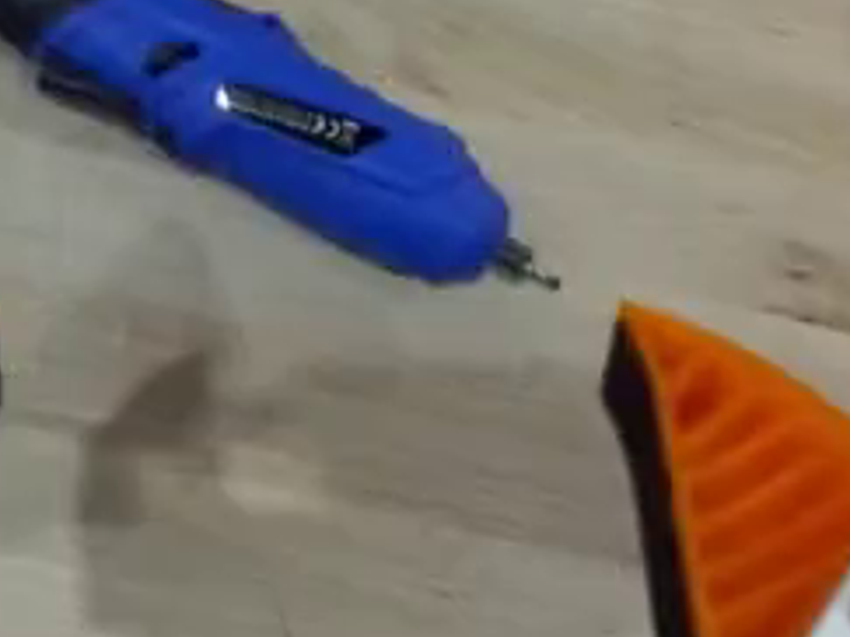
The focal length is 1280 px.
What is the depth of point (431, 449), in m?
0.411
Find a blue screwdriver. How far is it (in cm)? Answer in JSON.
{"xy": [187, 64], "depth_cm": 38.1}
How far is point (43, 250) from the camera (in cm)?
41.2
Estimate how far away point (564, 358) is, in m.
0.417
